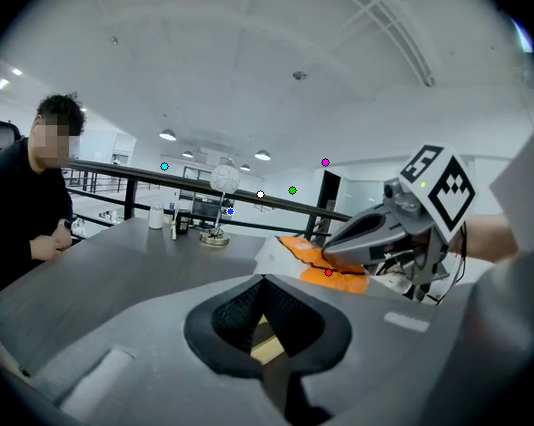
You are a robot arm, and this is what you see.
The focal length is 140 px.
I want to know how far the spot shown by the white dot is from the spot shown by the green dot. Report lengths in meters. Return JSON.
{"answer_m": 4.06}

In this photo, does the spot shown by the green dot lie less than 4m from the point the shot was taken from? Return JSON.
{"answer": false}

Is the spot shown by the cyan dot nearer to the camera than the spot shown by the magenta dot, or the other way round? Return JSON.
{"answer": "spot shown by the magenta dot"}

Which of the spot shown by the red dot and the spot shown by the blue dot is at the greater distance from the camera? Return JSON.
{"answer": "spot shown by the blue dot"}

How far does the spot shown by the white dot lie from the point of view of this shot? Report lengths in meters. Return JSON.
{"answer_m": 0.93}

